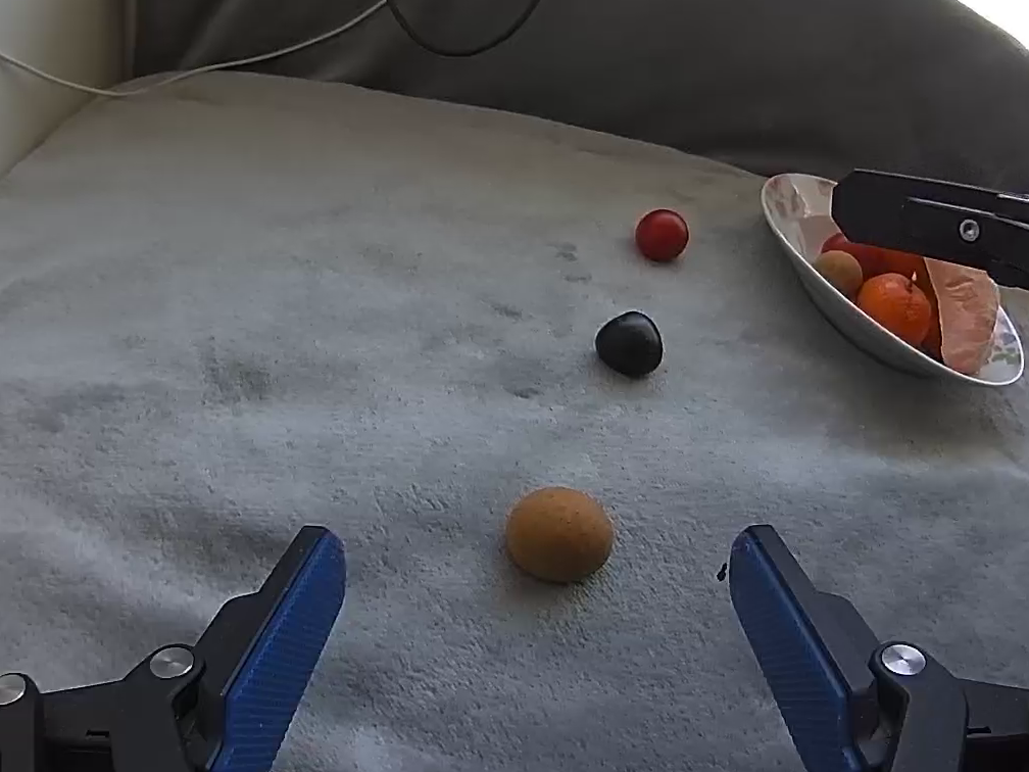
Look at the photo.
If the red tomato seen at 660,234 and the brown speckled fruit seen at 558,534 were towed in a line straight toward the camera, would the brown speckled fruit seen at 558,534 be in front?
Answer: yes
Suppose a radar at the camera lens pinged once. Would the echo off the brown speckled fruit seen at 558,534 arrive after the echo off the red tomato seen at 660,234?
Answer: no
